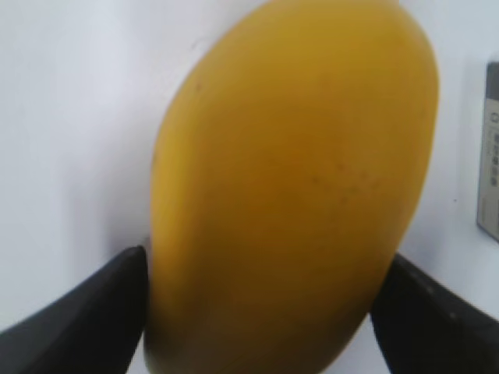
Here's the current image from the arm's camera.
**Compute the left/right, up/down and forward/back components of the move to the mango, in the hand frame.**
You'd move 0.01 metres right, 0.05 metres up and 0.01 metres back.

